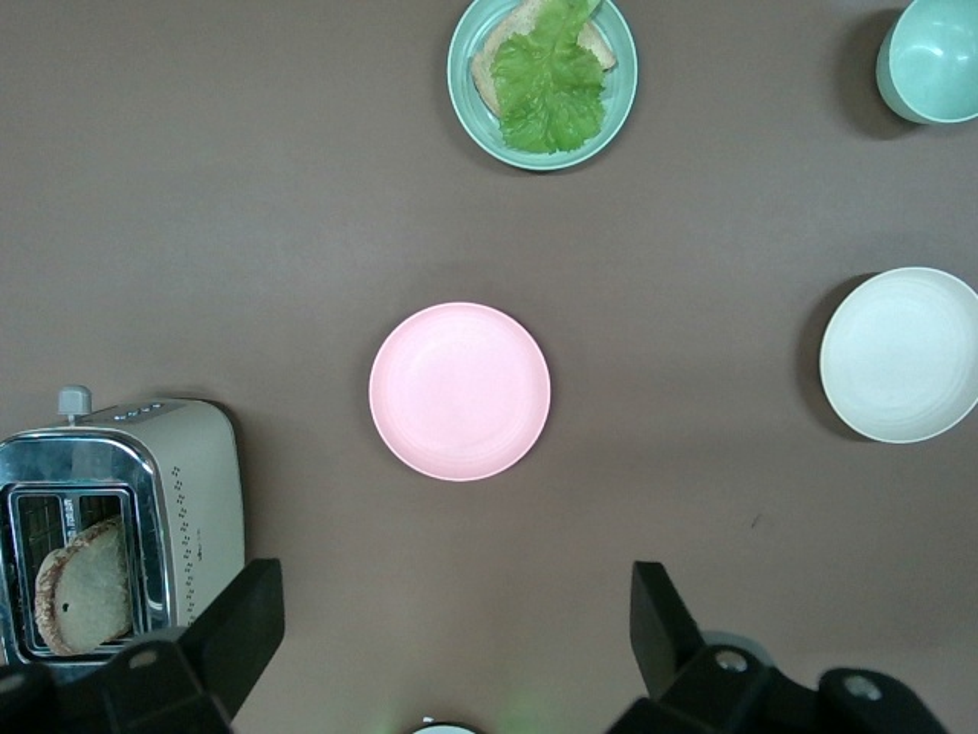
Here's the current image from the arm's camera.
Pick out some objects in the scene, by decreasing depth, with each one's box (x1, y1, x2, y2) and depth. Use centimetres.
- pink plate: [370, 303, 550, 482]; 67.2 cm
- white plate: [821, 268, 978, 443]; 66.3 cm
- turquoise plate: [448, 0, 637, 171]; 63.0 cm
- turquoise bowl: [877, 0, 978, 124]; 62.4 cm
- green lettuce leaf: [491, 0, 605, 153]; 61.4 cm
- bread slice: [471, 0, 617, 118]; 61.2 cm
- silver toaster: [0, 385, 244, 680]; 53.1 cm
- bread slice: [35, 517, 131, 656]; 49.6 cm

